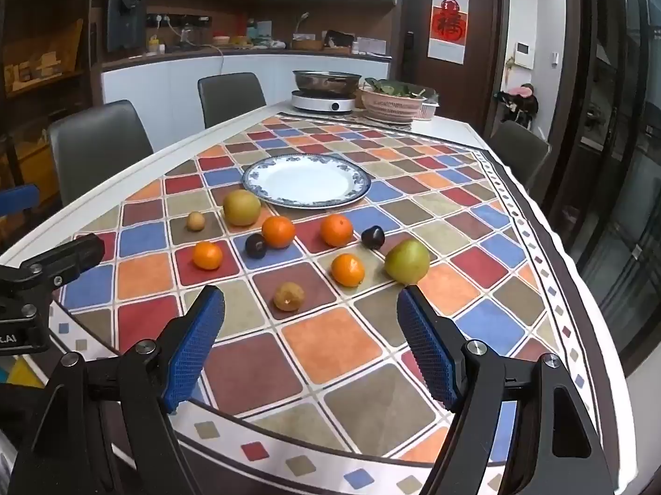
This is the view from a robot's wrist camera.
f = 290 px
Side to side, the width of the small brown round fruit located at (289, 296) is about 3 cm.
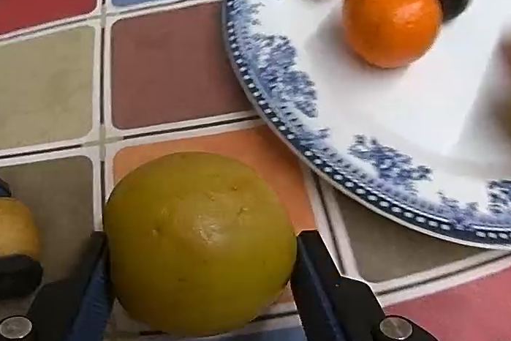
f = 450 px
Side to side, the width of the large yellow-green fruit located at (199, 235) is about 4 cm.
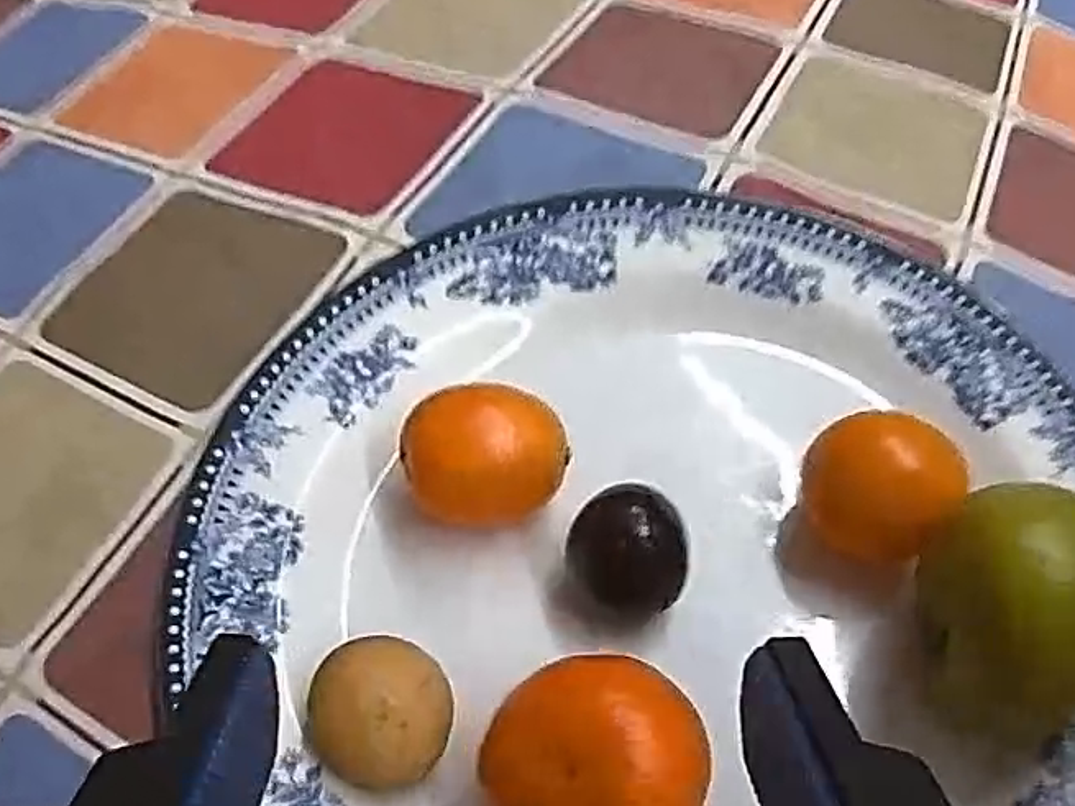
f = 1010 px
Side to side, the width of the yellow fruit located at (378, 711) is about 3 cm.
